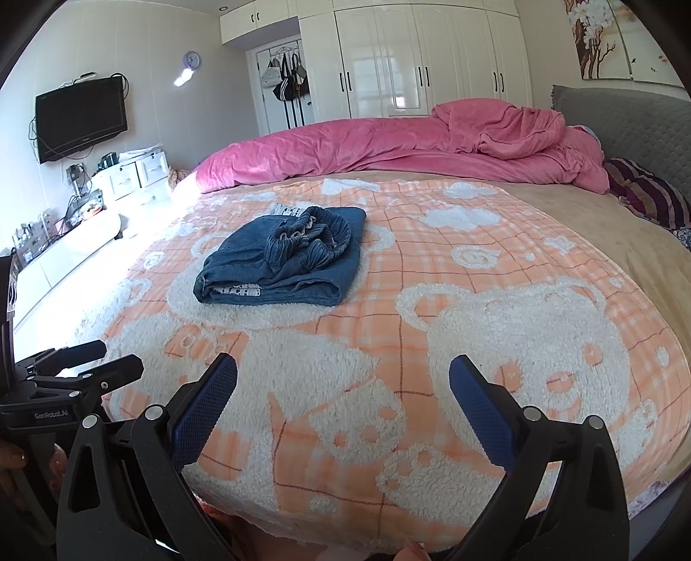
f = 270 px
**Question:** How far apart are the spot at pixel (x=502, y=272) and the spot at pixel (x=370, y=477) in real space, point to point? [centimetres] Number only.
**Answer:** 25.7

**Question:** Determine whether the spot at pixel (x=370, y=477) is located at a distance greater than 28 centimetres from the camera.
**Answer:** no

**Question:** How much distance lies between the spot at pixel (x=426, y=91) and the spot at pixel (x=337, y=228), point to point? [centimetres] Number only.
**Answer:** 266.4

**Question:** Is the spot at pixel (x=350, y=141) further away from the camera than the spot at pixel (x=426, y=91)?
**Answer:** no

